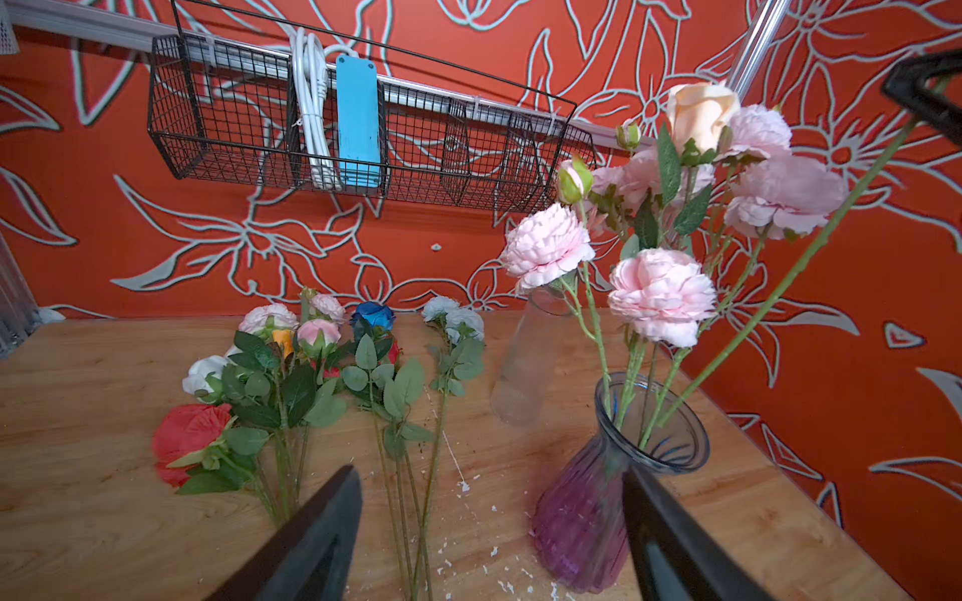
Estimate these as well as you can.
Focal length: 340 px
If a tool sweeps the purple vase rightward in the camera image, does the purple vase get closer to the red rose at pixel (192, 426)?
no
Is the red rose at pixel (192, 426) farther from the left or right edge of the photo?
right
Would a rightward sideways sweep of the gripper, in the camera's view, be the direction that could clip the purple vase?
yes
